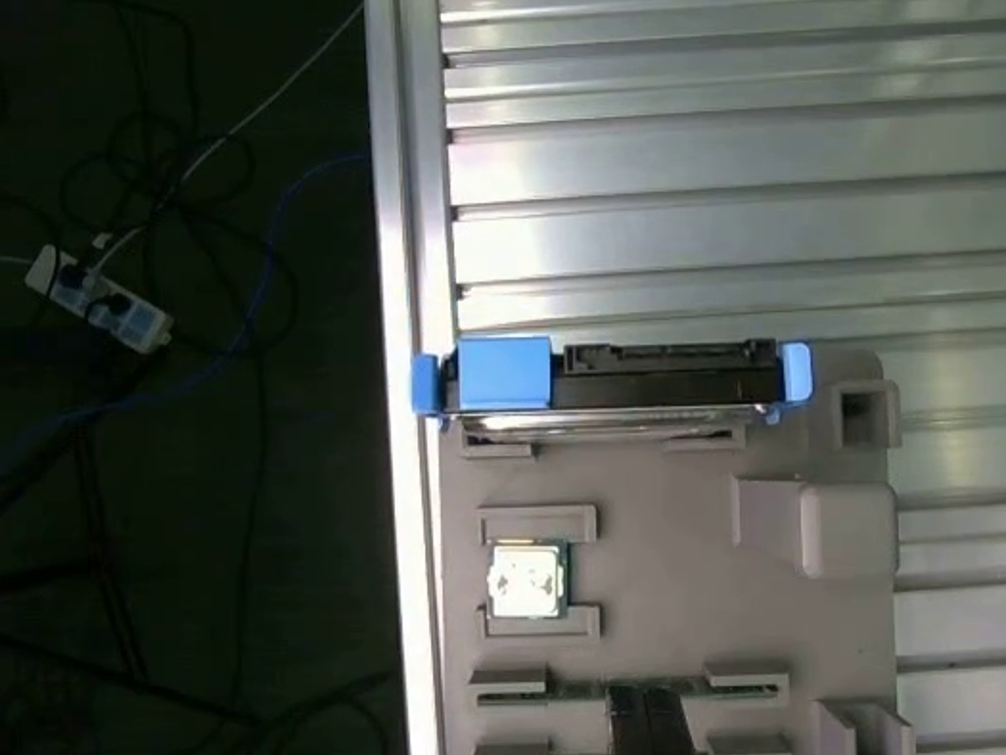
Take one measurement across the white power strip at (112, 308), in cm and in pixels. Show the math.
Actual size ≈ 24.3 cm
Edges: (33, 262), (167, 341)
Apparent size = √((167 − 33)² + (341 − 262)²) = 156 px
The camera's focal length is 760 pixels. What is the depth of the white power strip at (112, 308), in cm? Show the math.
Depth = focal length × actual size ÷ apparent size = 760 × 24.3 ÷ 156 = 118.4 cm
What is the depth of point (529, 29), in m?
0.382
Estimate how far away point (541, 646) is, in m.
0.364
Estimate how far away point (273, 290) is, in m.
1.213
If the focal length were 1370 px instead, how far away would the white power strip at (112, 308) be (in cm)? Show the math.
Depth = focal length × actual size ÷ apparent size = 1370 × 24.3 ÷ 156 = 213.4 cm
